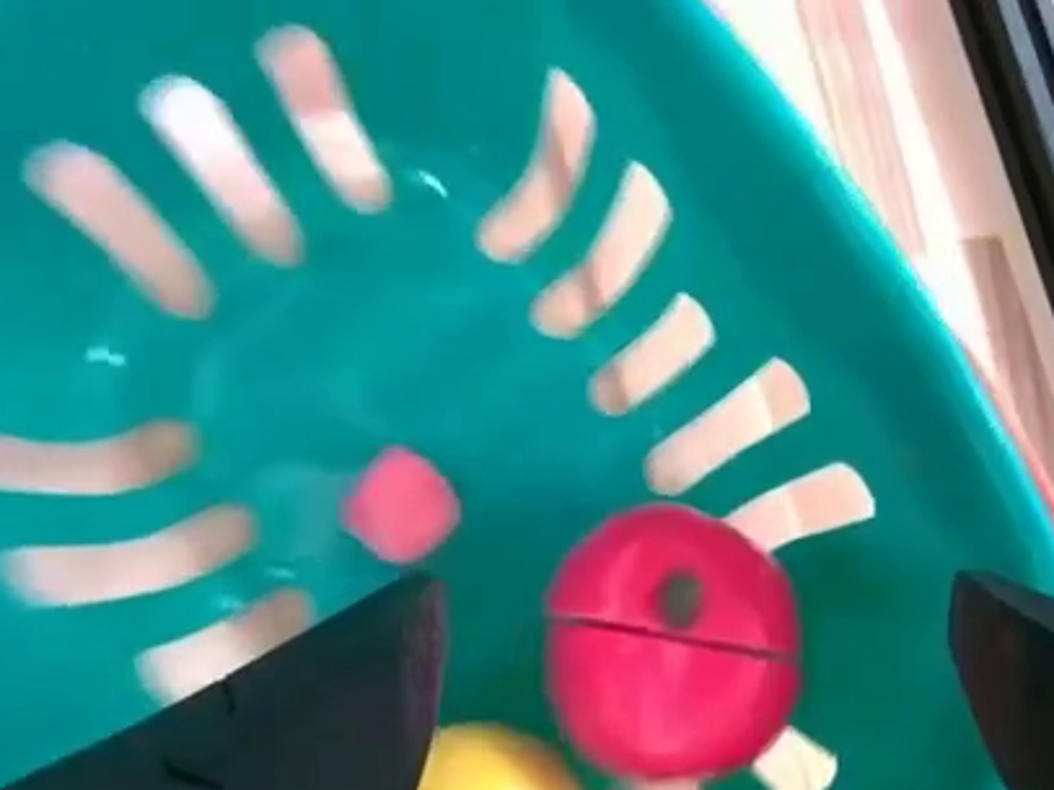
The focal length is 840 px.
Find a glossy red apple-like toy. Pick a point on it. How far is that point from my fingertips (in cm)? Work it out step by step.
Where the fingertips would meet: at (725, 605), depth ~ 10.9 cm
Glossy red apple-like toy: at (674, 607), depth ~ 17.4 cm
Ahead = object depth - fingertip depth = 17.4 - 10.9 = 6.5 cm
Right of the fingertips ~ -0.4 cm
Down from the fingertips ~ 1.1 cm
Total distance = sqrt(ahead**2 + right**2 + down**2) = sqrt(6.5**2 + (-0.4)**2 + 1.1**2) = 6.6 cm
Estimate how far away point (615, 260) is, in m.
0.22
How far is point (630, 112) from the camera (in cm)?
17.2
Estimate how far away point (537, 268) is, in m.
0.23
